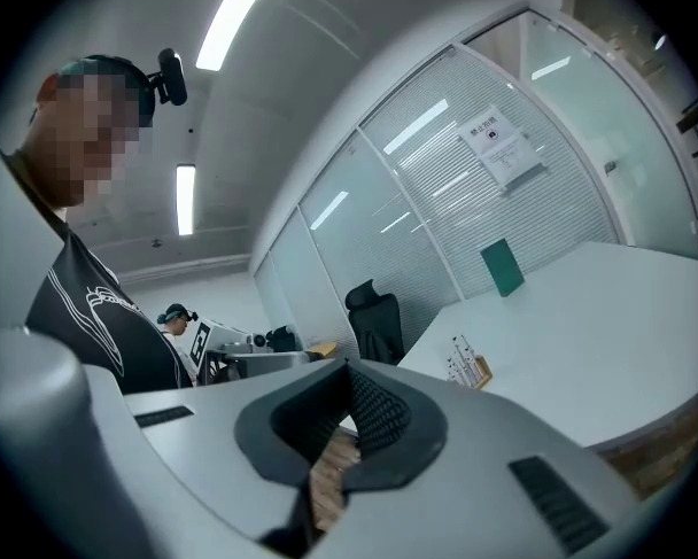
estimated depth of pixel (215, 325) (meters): 0.18
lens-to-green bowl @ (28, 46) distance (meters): no green bowl in view
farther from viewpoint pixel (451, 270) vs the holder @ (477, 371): pixel (451, 270)
